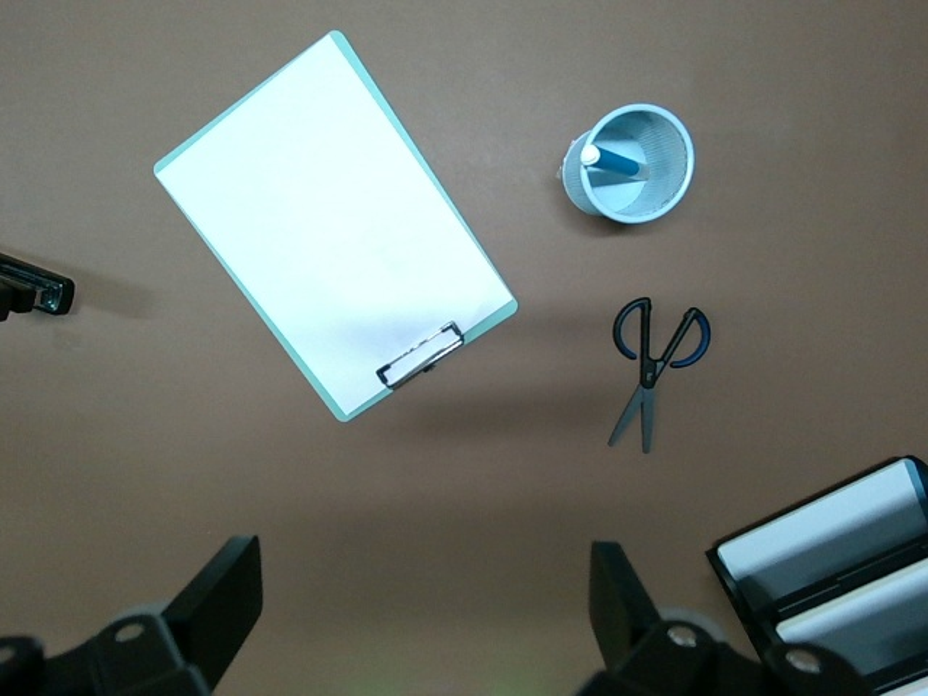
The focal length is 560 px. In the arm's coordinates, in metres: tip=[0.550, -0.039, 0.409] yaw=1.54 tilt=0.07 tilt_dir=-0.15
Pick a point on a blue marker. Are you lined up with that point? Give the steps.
Blue marker: at (598, 158)
Going straight down, the gripper lands at: (455, 334)
Offset right in the image ≈ 0.111 m
Offset up in the image ≈ 0.152 m
Image right, in the arm's axes = (cos(yaw), sin(yaw)) = (cos(1.54), sin(1.54)) = (0.031, 1.000)
Image up, in the arm's axes = (-sin(yaw), cos(yaw)) = (-1.000, 0.031)
Move = offset right × image right + offset up × image up = 0.111 × (0.031, 1.000) + 0.152 × (-1.000, 0.031) = (-0.149, 0.116) m
New position = tip + move = (0.550, -0.039) + (-0.149, 0.116) = (0.401, 0.077) m
Distance to move = √((-0.149)² + 0.116²) = 0.189 m
Lined up (within 0.02 m)? 0.189 ≥ 0.02, so no
